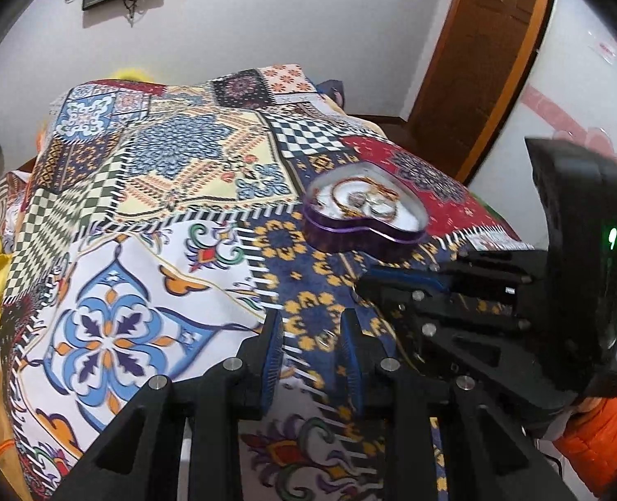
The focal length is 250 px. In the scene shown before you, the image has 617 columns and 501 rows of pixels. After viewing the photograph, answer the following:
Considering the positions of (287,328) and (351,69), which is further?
(351,69)

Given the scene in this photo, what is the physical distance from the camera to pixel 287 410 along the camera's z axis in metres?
0.095

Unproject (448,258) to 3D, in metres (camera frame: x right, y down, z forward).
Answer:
(0.121, 0.007, 0.195)

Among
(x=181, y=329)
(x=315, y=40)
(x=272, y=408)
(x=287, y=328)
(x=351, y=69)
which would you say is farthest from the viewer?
(x=351, y=69)

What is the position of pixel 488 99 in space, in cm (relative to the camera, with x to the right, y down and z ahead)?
(121.1, -103.1, 115.0)

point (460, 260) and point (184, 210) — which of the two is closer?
point (460, 260)

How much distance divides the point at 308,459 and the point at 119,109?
59.7 cm

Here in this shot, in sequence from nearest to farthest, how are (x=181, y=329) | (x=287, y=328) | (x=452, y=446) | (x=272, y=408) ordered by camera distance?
(x=452, y=446) → (x=272, y=408) → (x=181, y=329) → (x=287, y=328)

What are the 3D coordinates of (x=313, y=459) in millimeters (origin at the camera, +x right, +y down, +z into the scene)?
(2, 88, 79)

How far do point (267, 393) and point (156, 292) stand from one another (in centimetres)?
9.7

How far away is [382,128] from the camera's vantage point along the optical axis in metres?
1.839

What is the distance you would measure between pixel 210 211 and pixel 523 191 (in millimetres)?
1198

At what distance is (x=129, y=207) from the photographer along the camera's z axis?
178 millimetres

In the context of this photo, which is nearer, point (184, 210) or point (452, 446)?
point (452, 446)

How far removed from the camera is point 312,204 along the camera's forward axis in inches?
7.17

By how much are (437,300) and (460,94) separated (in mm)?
1979

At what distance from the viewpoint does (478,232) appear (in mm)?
225

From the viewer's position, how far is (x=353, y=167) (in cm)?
22.7

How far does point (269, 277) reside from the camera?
0.169m

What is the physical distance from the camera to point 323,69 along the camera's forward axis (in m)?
1.297

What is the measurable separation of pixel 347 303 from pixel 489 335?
0.094 metres

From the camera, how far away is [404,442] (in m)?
0.045

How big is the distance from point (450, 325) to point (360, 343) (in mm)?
49
